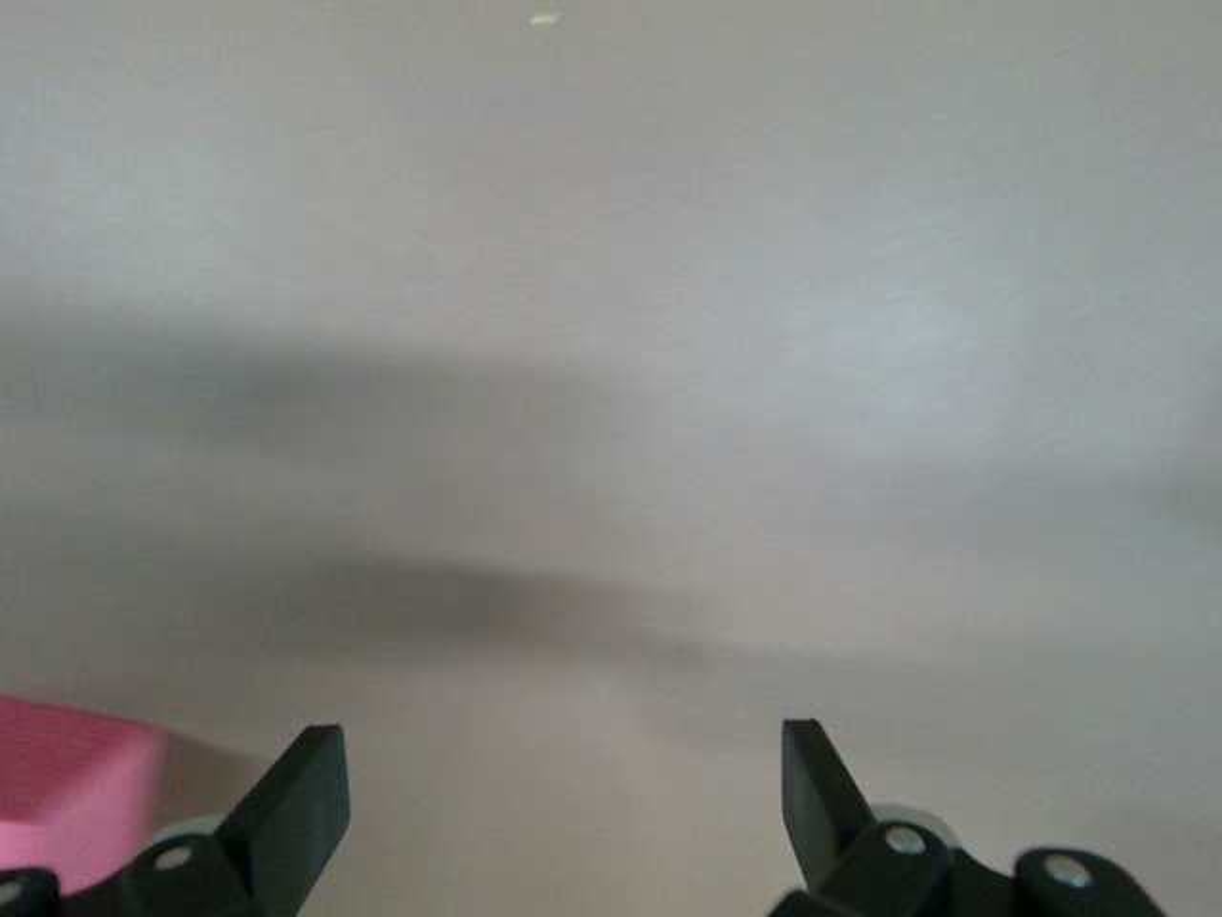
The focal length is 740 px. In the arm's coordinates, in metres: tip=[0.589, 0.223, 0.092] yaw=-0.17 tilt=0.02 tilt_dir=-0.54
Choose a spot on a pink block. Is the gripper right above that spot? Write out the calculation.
Pink block: pixel (79, 772)
Spot straight below the gripper: (577, 598)
Gap right in the image ~ -0.155 m
Gap up in the image ~ -0.043 m
Image right, in the arm's axes = (cos(yaw), sin(yaw)) = (cos(-0.17), sin(-0.17)) = (0.986, -0.169)
Image up, in the arm's axes = (-sin(yaw), cos(yaw)) = (0.169, 0.986)
Move = gap right * image right + gap up * image up = -0.155 * (0.986, -0.169) + (-0.043) * (0.169, 0.986) = (-0.160, -0.016) m
New position = tip + move = (0.589, 0.223) + (-0.160, -0.016) = (0.429, 0.207) m
Distance to move = sqrt((-0.160)**2 + (-0.016)**2) = 0.161 m
Lined up (within 0.02 m)? 0.161 >= 0.02, so no
